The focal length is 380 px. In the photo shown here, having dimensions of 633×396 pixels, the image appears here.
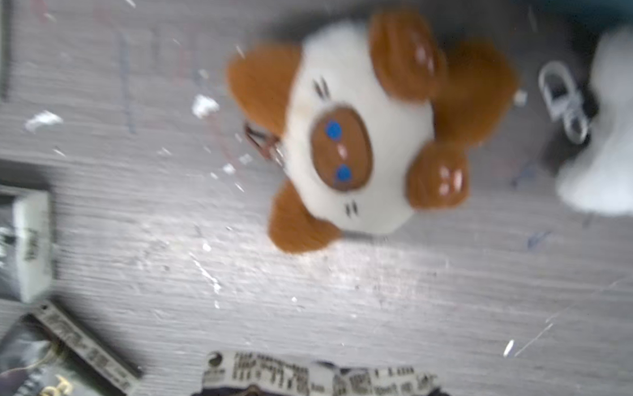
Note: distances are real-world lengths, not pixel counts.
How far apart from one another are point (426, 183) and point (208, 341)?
0.137 meters

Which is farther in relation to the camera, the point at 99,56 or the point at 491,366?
the point at 491,366

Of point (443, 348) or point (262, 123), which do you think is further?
point (443, 348)

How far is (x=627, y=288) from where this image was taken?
171 millimetres

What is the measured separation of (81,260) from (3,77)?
0.084 m

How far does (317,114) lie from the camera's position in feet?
0.420

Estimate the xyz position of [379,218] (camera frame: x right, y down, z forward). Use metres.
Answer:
(0.023, 0.007, 0.140)

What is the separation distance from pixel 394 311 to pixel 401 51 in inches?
4.52

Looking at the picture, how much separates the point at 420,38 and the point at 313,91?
0.124 feet

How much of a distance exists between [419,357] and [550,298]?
0.068 meters

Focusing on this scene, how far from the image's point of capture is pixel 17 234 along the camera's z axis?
16.7 cm

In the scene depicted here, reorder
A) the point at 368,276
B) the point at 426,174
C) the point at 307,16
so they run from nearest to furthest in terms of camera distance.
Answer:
the point at 426,174 → the point at 307,16 → the point at 368,276

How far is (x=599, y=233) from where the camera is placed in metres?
0.165

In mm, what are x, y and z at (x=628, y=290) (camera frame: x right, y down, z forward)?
(145, 40, 171)

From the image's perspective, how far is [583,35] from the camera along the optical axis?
0.477ft

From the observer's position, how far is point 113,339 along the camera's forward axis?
0.667 feet

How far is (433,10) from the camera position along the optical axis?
0.148m

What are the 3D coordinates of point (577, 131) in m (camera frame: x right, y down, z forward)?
(0.109, -0.026, 0.154)

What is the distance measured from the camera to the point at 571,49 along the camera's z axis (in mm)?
147

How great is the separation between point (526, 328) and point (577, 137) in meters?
0.086

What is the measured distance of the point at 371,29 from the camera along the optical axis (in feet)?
0.411

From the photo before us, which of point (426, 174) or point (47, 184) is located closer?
point (426, 174)

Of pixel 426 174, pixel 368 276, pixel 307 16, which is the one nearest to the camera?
pixel 426 174
